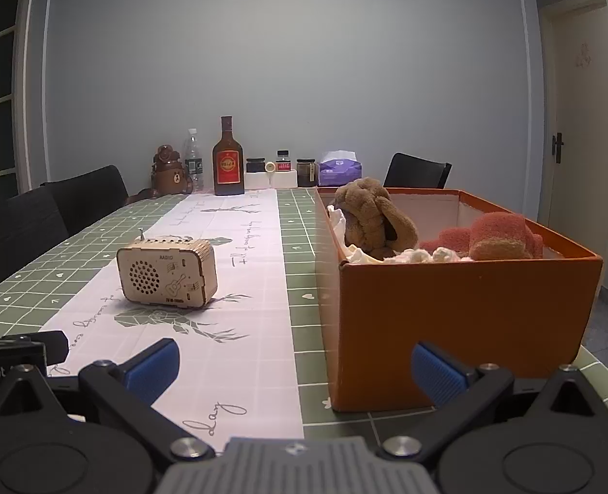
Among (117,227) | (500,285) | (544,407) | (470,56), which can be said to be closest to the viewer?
(544,407)

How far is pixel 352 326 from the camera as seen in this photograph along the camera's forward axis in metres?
0.22

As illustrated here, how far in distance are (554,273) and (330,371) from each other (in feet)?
0.61

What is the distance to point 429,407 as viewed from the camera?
24.4 cm

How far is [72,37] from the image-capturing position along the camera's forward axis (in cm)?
106.1

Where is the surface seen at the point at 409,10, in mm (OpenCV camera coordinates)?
(419, -932, 1163)

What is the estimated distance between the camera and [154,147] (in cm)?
123.7

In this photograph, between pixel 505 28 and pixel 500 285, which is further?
pixel 505 28

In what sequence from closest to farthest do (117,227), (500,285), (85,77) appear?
1. (500,285)
2. (117,227)
3. (85,77)

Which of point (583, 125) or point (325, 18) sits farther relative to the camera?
point (583, 125)

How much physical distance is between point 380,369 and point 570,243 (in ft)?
0.66

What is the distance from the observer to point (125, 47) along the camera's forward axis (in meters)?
1.11

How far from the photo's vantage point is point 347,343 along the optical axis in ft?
0.73

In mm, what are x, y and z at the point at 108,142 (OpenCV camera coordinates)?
(-750, -405, 1211)

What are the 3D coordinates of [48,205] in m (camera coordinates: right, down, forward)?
(-0.586, -0.099, 0.682)

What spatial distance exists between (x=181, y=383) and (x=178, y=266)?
5.86 inches

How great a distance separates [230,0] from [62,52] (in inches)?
28.28

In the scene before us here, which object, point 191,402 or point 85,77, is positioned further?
point 85,77

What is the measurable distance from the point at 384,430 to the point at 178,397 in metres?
0.16

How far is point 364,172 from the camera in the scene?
1.34 m

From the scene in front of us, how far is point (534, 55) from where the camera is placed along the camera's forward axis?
4.018 feet

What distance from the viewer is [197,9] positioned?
1099mm

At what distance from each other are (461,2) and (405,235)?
4.527 feet
